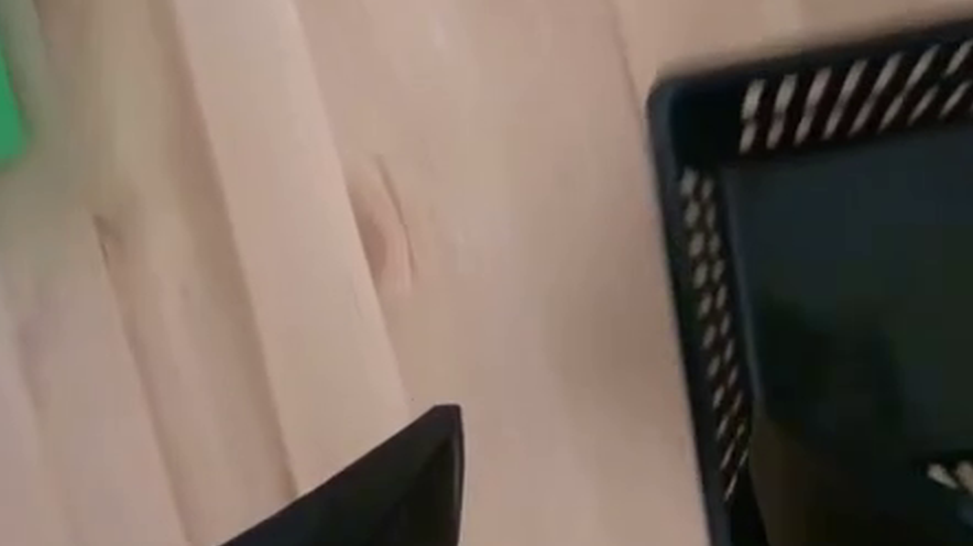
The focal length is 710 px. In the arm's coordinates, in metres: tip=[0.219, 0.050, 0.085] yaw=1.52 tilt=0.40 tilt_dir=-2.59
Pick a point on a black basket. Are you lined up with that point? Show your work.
Black basket: at (894, 170)
Spot straight below the gripper: (661, 363)
Error right in the image ≈ 0.059 m
Error up in the image ≈ 0.052 m
Image right, in the arm's axes = (cos(yaw), sin(yaw)) = (cos(1.52), sin(1.52)) = (0.051, 0.999)
Image up, in the arm's axes = (-sin(yaw), cos(yaw)) = (-0.999, 0.051)
Move = error right × image right + error up × image up = 0.059 × (0.051, 0.999) + 0.052 × (-0.999, 0.051) = (-0.049, 0.062) m
Goal = tip + move = (0.219, 0.050) + (-0.049, 0.062) = (0.170, 0.112) m
Length of the move = √((-0.049)² + 0.062²) = 0.079 m
Lined up (within 0.02 m)? 0.079 ≥ 0.02, so no
